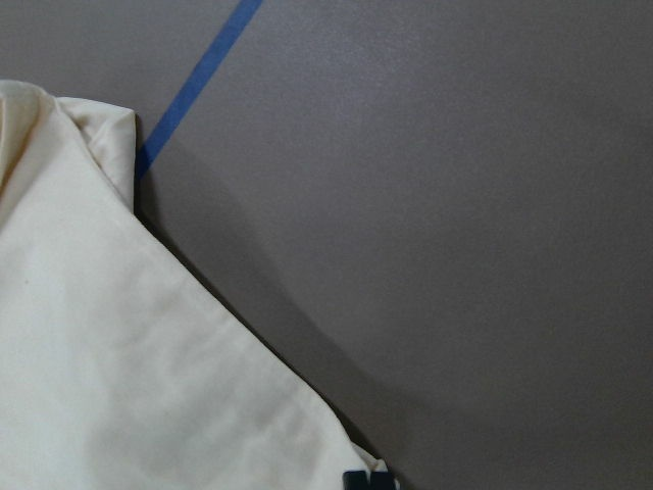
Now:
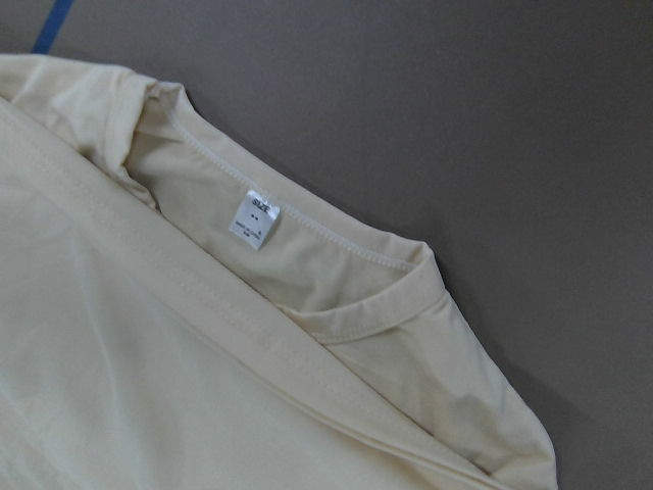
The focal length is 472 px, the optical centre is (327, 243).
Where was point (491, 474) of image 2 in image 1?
out of view
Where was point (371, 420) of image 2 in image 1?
out of view
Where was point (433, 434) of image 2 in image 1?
out of view
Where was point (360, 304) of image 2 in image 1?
out of view
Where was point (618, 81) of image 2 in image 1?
out of view
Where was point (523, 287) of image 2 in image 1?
out of view
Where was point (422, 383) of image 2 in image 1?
out of view
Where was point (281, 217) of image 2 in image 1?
out of view
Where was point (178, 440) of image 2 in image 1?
out of view
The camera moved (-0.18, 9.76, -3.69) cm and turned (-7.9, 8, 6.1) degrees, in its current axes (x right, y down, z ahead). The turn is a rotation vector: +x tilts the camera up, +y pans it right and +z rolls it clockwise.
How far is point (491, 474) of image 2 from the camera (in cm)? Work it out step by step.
In image 1: out of view, so can't triangulate
Depth by eye ≈ 23.7 cm
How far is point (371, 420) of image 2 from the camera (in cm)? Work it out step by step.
In image 1: out of view, so can't triangulate
Depth by eye ≈ 24.3 cm
